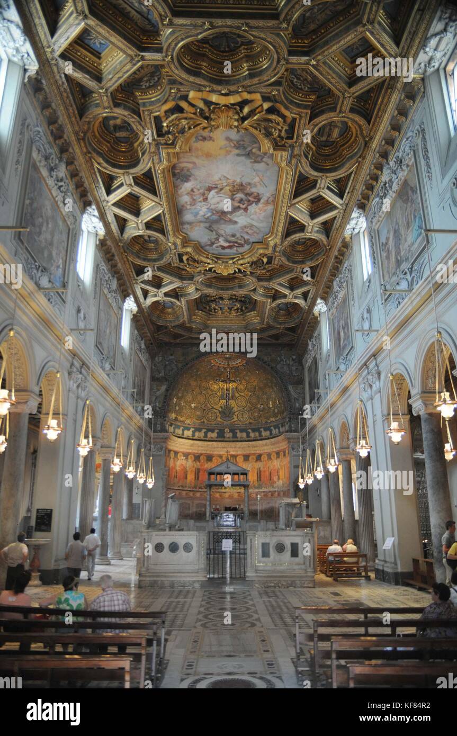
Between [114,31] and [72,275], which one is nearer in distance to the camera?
[114,31]

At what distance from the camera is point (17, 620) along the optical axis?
18.6 feet

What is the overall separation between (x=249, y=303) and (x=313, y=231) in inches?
339

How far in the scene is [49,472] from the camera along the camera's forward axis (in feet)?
47.6

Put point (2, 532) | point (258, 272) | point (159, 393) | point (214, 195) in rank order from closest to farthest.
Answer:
point (2, 532) < point (214, 195) < point (258, 272) < point (159, 393)

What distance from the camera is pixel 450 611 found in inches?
233

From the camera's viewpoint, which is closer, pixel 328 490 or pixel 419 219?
pixel 419 219

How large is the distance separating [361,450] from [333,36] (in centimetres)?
1027

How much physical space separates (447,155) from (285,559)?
11.3 metres

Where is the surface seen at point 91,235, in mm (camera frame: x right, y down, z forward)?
(-4686, -4514, 18203)

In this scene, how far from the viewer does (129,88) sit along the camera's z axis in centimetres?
1374

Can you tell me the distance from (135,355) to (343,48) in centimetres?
1780

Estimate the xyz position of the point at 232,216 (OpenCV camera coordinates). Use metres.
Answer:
(0.14, -5.57, 19.64)

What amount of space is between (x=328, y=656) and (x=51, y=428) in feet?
22.8

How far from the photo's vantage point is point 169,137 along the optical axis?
1517 cm

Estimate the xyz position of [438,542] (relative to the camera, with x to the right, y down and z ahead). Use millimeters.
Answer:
(4693, 3904, 11922)

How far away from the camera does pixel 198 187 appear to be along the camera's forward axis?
1798 cm

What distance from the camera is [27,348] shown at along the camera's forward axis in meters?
12.1

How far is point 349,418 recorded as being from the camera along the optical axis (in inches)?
775

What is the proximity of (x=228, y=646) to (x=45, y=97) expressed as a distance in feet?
40.0

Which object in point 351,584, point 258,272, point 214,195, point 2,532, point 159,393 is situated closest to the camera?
point 2,532

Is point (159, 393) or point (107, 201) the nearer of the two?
point (107, 201)

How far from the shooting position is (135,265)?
22.8 meters
